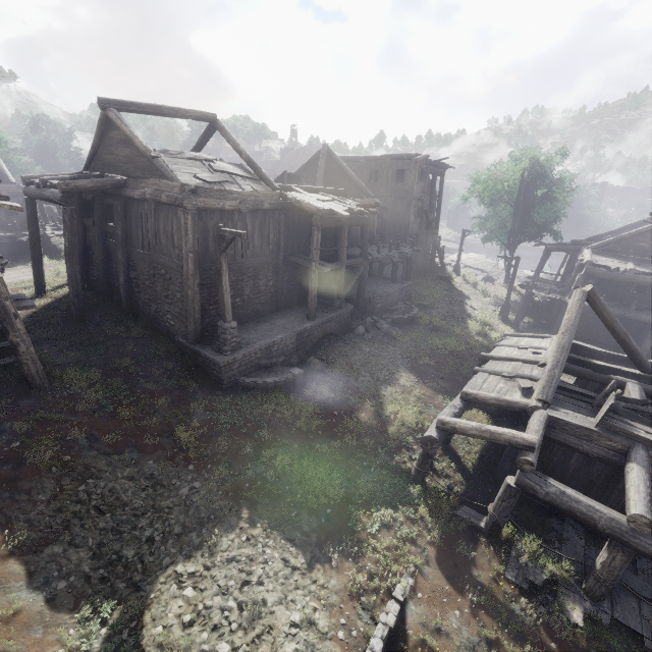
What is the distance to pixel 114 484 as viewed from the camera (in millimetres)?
8203

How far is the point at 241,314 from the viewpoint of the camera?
15430 mm

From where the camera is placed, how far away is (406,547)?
324 inches

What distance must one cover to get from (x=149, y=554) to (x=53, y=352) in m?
8.00

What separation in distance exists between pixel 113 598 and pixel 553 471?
11.6m

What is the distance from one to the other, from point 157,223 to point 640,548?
1719 cm

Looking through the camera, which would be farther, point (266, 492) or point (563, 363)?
point (563, 363)

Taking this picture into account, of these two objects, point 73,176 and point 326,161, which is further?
point 326,161

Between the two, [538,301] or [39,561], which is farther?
[538,301]

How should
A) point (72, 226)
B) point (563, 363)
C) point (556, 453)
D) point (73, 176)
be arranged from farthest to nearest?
1. point (73, 176)
2. point (72, 226)
3. point (563, 363)
4. point (556, 453)

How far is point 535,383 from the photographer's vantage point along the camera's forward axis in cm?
1180

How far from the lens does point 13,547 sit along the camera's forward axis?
6078 mm

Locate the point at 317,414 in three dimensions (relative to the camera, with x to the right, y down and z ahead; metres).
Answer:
(-0.33, 3.33, 12.33)

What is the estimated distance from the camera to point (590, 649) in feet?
22.5

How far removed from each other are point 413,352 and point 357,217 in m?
7.86

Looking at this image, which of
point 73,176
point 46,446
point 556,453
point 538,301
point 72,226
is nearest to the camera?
point 46,446

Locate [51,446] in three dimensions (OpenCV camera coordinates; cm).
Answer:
(-672, 296, 798)

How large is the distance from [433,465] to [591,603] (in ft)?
15.3

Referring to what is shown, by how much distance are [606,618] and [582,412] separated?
505 centimetres

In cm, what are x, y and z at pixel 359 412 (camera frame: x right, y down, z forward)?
(131, 341, 1291)

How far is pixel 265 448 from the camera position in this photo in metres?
10.5

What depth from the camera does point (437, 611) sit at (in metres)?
7.14

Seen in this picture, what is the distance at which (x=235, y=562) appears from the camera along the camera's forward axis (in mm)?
7488
